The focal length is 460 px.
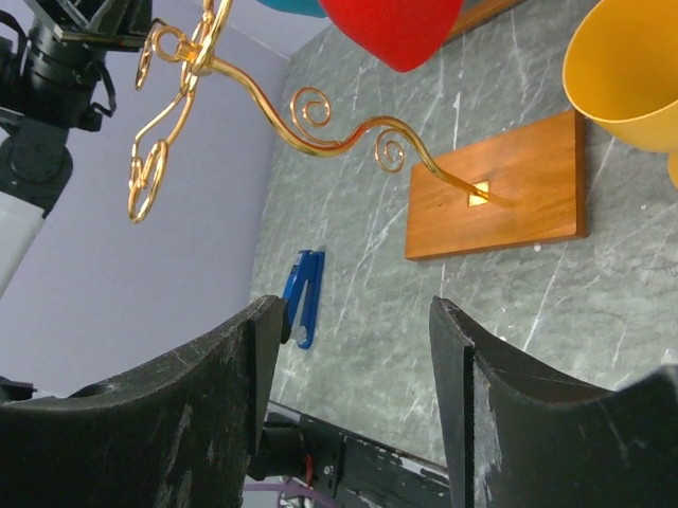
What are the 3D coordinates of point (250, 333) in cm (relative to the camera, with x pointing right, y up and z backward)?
(-2.1, -2.0, -11.4)

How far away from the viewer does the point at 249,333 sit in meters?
0.114

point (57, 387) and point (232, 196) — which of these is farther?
point (232, 196)

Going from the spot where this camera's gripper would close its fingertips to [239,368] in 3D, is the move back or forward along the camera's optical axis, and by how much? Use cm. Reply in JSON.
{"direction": "back", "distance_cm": 4.4}

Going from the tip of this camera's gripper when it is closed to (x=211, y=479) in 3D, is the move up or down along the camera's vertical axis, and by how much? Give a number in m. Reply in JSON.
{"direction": "down", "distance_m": 0.024}

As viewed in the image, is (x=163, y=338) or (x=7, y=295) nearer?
(x=7, y=295)

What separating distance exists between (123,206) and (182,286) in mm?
171

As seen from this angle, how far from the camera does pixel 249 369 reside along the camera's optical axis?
0.113 metres

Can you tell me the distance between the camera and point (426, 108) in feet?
1.966

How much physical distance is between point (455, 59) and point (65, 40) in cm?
42.0

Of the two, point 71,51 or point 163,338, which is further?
point 163,338

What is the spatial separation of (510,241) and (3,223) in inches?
18.14

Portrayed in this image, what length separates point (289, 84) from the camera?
38.22 inches

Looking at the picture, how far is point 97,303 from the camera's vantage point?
30.90 inches

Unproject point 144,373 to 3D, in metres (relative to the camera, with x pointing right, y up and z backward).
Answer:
(-0.036, -0.022, -0.087)

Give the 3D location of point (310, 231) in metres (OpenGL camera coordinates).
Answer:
(-0.046, 0.038, -0.775)

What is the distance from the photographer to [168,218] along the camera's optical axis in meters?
0.861

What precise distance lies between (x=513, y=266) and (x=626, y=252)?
106 millimetres

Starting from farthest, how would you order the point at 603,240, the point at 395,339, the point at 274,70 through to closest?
the point at 274,70
the point at 395,339
the point at 603,240

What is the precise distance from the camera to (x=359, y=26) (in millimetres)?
317

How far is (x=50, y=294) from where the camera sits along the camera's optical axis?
0.747 meters

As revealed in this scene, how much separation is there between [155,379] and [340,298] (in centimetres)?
58.6

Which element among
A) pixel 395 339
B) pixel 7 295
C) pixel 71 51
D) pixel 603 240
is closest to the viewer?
pixel 603 240

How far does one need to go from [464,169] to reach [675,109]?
290 millimetres

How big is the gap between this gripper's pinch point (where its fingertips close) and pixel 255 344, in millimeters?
41

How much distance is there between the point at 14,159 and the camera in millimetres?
432

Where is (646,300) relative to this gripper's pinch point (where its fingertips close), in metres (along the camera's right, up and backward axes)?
(0.233, -0.018, -0.189)
